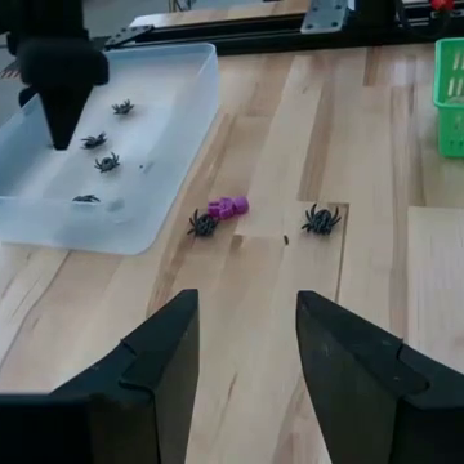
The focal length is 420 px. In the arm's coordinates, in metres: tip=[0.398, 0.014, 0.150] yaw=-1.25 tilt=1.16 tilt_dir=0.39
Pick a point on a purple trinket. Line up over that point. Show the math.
Purple trinket: at (227, 205)
Going straight down, the gripper lands: below the image
Error right in the image ≈ -0.021 m
Error up in the image ≈ 0.205 m
Image right, in the arm's axes = (cos(yaw), sin(yaw)) = (cos(-1.25), sin(-1.25)) = (0.315, -0.949)
Image up, in the arm's axes = (-sin(yaw), cos(yaw)) = (0.949, 0.315)
Move = error right × image right + error up × image up = -0.021 × (0.315, -0.949) + 0.205 × (0.949, 0.315) = (0.188, 0.085) m
New position = tip + move = (0.398, 0.014) + (0.188, 0.085) = (0.586, 0.099) m
Distance to move = √(0.188² + 0.085²) = 0.206 m
Already lined up (within 0.02 m)? 0.206 ≥ 0.02, so no
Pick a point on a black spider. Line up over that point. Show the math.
Black spider: at (204, 224)
Going straight down, the gripper lands: below the image
Error right in the image ≈ -0.042 m
Error up in the image ≈ 0.193 m
Image right, in the arm's axes = (cos(yaw), sin(yaw)) = (cos(-1.25), sin(-1.25)) = (0.315, -0.949)
Image up, in the arm's axes = (-sin(yaw), cos(yaw)) = (0.949, 0.315)
Move = error right × image right + error up × image up = -0.042 × (0.315, -0.949) + 0.193 × (0.949, 0.315) = (0.170, 0.101) m
New position = tip + move = (0.398, 0.014) + (0.170, 0.101) = (0.568, 0.115) m
Distance to move = √(0.170² + 0.101²) = 0.198 m
Already lined up (within 0.02 m)? 0.198 ≥ 0.02, so no
